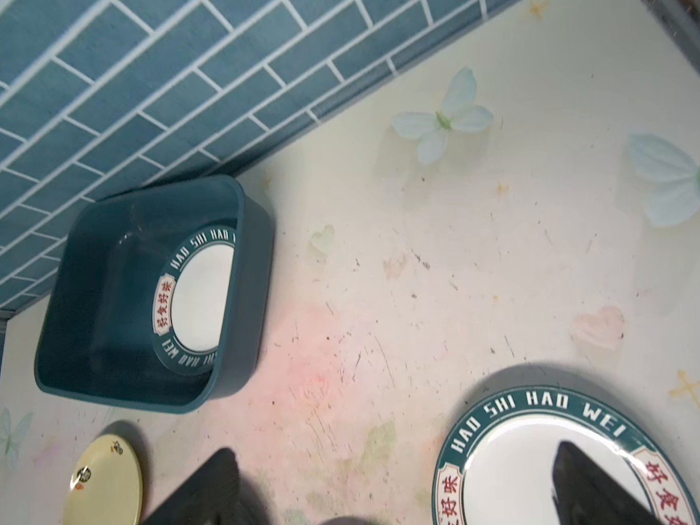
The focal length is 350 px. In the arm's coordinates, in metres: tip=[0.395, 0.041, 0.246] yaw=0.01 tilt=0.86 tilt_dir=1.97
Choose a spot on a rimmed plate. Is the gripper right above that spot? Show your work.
Rimmed plate: pixel (496, 518)
Spot straight below the gripper: (495, 407)
Offset right in the image ≈ -0.009 m
Offset up in the image ≈ -0.081 m
Image right, in the arm's axes = (cos(yaw), sin(yaw)) = (cos(0.01), sin(0.01)) = (1.000, 0.010)
Image up, in the arm's axes = (-sin(yaw), cos(yaw)) = (-0.010, 1.000)
Move = offset right × image right + offset up × image up = -0.009 × (1.000, 0.010) + (-0.081) × (-0.010, 1.000) = (-0.008, -0.081) m
Goal = tip + move = (0.395, 0.041) + (-0.008, -0.081) = (0.387, -0.040) m
Length of the move = √((-0.008)² + (-0.081)²) = 0.081 m
Lined up (within 0.02 m)? 0.081 ≥ 0.02, so no
